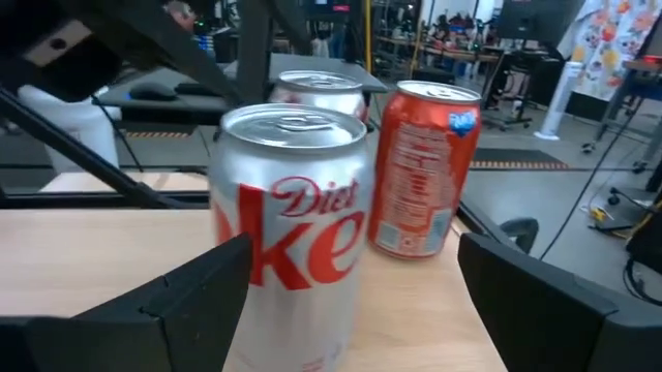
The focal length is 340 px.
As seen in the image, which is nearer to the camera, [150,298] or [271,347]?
[150,298]

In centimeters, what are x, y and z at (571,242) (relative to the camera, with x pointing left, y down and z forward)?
(-153.4, 34.9, 208.6)

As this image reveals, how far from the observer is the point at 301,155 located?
0.368ft

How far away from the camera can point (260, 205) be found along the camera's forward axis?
108mm

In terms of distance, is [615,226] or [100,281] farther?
[615,226]

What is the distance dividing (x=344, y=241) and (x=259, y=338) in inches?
2.32

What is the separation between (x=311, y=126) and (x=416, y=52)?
16.857 ft

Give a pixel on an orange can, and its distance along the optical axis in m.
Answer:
[423,168], 0.212 m

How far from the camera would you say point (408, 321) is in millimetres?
204

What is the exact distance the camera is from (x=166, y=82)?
0.969 meters

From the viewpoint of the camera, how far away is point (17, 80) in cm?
15.1

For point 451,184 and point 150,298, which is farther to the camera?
point 451,184

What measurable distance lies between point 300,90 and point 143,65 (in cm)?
8.3

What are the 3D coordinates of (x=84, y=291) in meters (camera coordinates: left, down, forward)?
(0.148, 0.064, 0.201)

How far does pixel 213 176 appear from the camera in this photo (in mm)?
117

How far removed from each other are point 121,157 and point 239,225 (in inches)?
110.89

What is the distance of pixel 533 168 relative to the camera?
3146mm

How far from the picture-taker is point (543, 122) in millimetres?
4370
